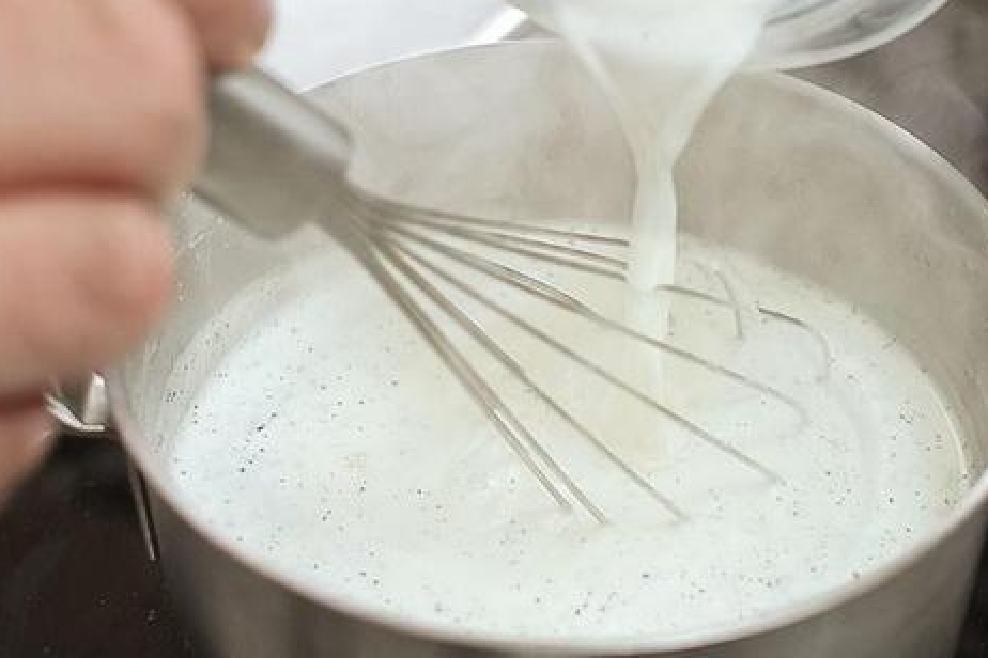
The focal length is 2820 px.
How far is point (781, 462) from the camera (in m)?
0.509
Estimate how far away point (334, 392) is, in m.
0.536
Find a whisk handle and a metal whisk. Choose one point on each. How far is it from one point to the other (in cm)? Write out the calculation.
Whisk handle: pixel (270, 154), depth: about 39.4 cm
Metal whisk: pixel (448, 276), depth: about 46.2 cm
Difference in the image plane: about 3.1 cm
Depth difference = 46.2 - 39.4 = 6.8 cm
Total distance = sqrt(difference in the image plane^2 + depth difference^2) = sqrt(3.1^2 + 6.8^2) = 7.5 cm
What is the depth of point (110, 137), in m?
0.361
